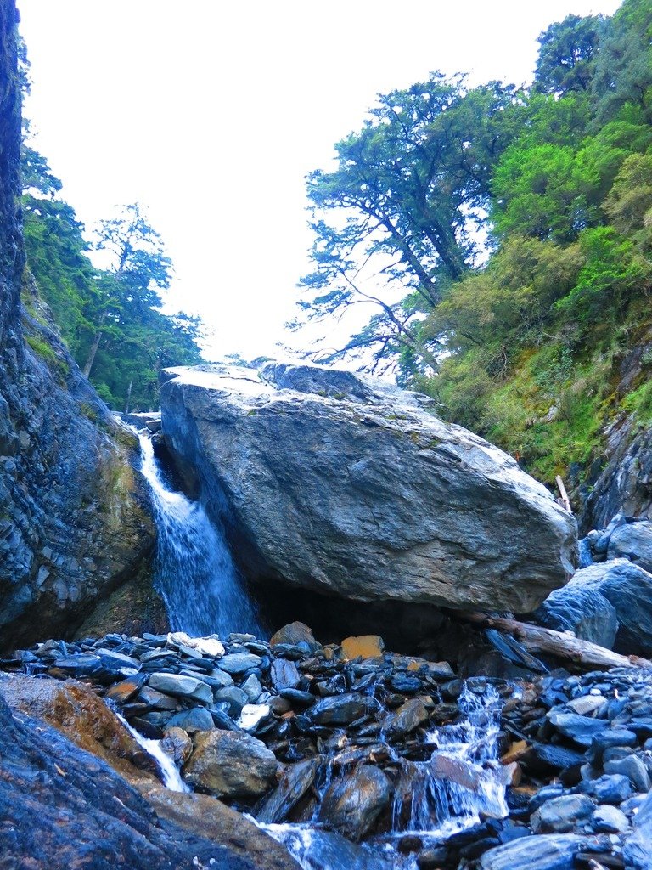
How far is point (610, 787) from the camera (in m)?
3.66
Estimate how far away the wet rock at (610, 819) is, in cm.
328.9
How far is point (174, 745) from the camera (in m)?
4.27
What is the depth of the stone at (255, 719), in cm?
516.8
